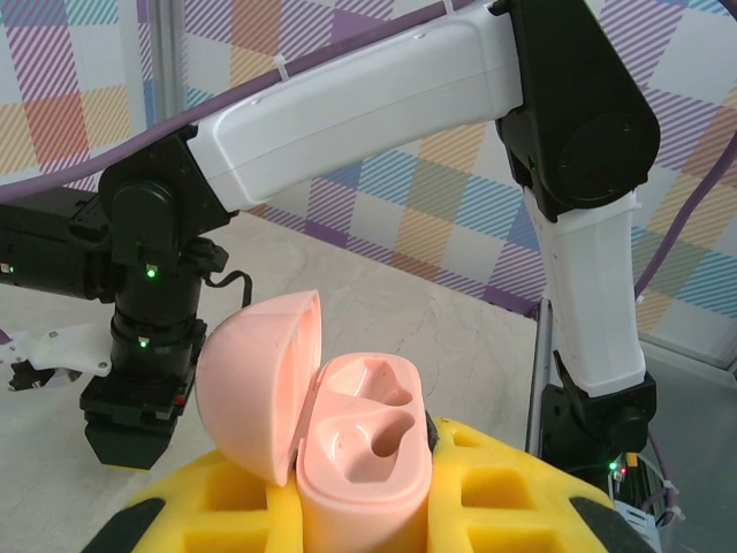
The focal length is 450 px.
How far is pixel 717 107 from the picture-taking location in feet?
1.818

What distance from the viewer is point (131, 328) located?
12.47 inches

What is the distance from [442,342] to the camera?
0.613 m

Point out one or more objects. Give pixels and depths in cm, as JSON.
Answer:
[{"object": "case", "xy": [363, 455], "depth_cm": 7.0}]

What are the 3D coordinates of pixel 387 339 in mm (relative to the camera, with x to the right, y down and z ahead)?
(33, 81, 596)

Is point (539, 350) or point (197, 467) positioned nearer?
point (197, 467)

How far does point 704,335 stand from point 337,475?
822mm

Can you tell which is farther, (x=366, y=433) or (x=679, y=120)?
(x=679, y=120)

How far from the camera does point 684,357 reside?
68.6cm

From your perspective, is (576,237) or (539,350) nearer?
(576,237)

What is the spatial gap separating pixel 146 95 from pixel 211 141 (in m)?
0.671

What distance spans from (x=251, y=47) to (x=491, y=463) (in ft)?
2.651

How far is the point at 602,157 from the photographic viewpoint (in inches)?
9.59

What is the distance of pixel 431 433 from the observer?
7.5cm

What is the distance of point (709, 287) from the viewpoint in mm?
654

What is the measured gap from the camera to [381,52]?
0.760 ft

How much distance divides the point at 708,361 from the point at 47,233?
0.851 meters

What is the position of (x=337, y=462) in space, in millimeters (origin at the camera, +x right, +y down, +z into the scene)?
(-4, 27, 67)
